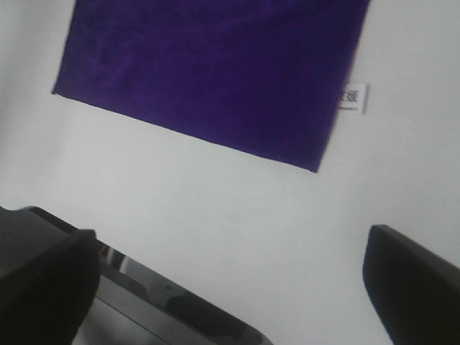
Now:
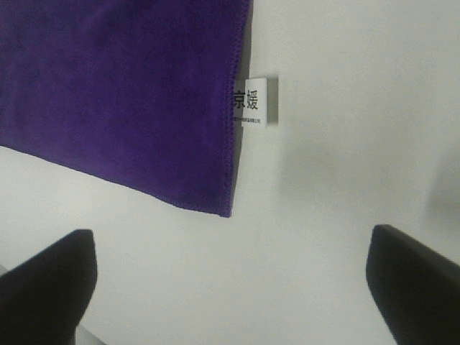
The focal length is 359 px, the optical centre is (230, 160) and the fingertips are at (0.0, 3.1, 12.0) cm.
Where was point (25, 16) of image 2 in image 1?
[156, 8]
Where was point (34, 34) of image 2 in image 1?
[161, 23]
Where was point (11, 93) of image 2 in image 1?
[122, 65]
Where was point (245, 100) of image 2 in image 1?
[344, 96]
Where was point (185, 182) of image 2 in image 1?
[286, 146]
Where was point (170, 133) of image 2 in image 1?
[281, 111]
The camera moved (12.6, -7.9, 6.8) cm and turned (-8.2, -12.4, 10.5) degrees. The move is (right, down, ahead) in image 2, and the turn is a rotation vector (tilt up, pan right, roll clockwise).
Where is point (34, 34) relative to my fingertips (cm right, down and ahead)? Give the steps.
Same point in image 1: (161, 23)
Lens distortion: small
Without the rotation = (161, 23) rotated by (8.2, 12.4, -10.5) degrees = (208, -26)
Disparity in x = 208 - 34 = 174 px
Pixels from centre = 208 - 230 = -22 px
Depth = (focal length * move right - pixels from centre * move ahead) / disparity = (359 * 12.6 - (-22) * 6.8) / 174 = (4523.4 - (-149.6)) / 174 = 4673 / 174 = 26.9 cm
Right of the camera ≈ -14.6 cm
Down from the camera ≈ -9.2 cm
Offset = (right, down, depth) - fingertips = (-14.6, -9.2, 26.9) - (0.0, 3.1, 12.0) = (-14.6, -12.3, 14.9) cm
Is that point where the fingertips would close? no
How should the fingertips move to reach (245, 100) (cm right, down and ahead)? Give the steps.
Same point in image 1: (344, 96)
Lens distortion: small
Without the rotation = (344, 96) rotated by (8.2, 12.4, -10.5) degrees = (423, 1)
Disparity in x = 423 - 245 = 178 px
Pixels from centre = 423 - 230 = 193 px
Depth = (focal length * move right - pixels from centre * move ahead) / disparity = (359 * 12.6 - 193 * 6.8) / 178 = (4523.4 - 1312.4) / 178 = 3211 / 178 = 18.0 cm
Right of the camera = (x - centre x) * depth / focal length = (245 - 230) * 18.0 / 359 = 0.8 cm
Down from the camera = (y - centre y) * depth / focal length = (100 - 160) * 18.0 / 359 = -3.0 cm
Offset = (right, down, depth) - fingertips = (0.8, -3.0, 18.0) - (0.0, 3.1, 12.0) = (0.8, -6.1, 6.0) cm
Is that point where the fingertips would close? no
